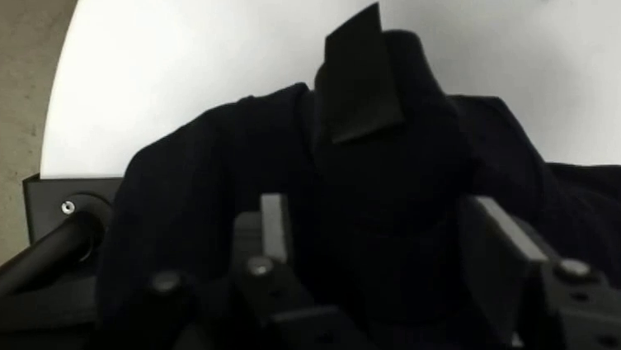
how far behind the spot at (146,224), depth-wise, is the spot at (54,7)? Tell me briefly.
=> 91.3 centimetres farther.
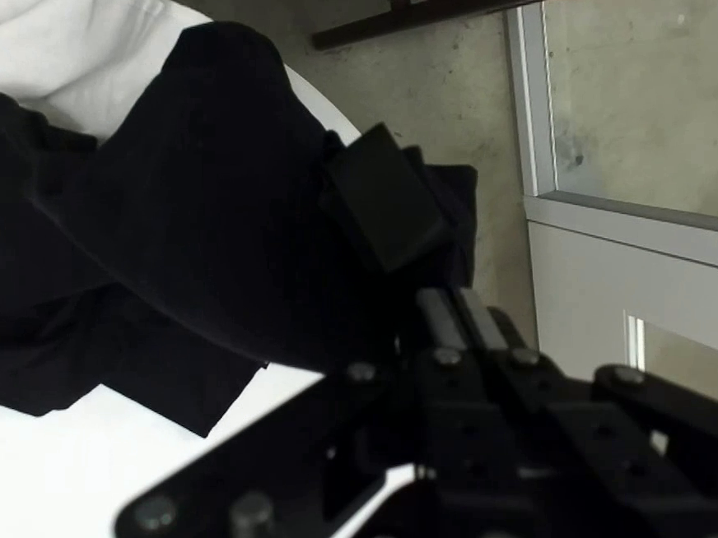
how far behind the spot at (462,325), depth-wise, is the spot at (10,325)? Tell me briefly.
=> 34.5 centimetres farther.
